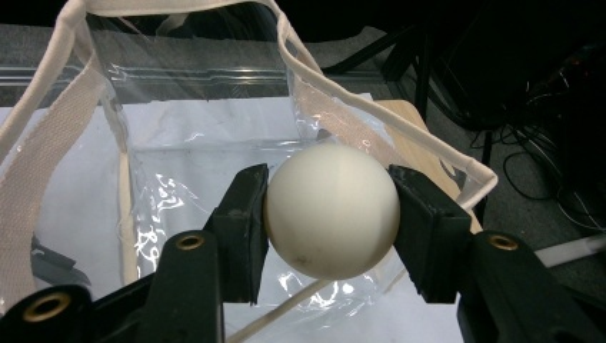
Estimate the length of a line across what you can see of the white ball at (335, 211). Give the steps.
Actual size ~ 3.7 cm
Edge pixels: (266, 211), (399, 211)
Size in pixels = 399 - 266 = 133 px
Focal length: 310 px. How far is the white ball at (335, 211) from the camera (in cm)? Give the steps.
Depth = focal length * actual size / size in pixels = 310 * 3.7 / 133 = 8.6 cm
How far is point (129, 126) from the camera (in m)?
0.349
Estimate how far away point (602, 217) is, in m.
1.343
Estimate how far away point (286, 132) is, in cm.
40.2
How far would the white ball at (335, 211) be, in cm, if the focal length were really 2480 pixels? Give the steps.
Depth = focal length * actual size / size in pixels = 2480 * 3.7 / 133 = 69.0 cm
